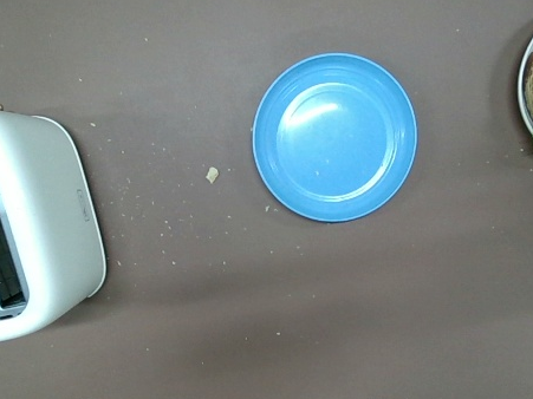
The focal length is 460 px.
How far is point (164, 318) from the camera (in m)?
0.604
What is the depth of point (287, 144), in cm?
56.2
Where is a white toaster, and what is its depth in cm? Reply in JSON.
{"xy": [6, 169], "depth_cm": 41.1}
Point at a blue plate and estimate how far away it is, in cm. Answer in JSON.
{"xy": [335, 131], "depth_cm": 56.2}
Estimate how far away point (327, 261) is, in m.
0.598
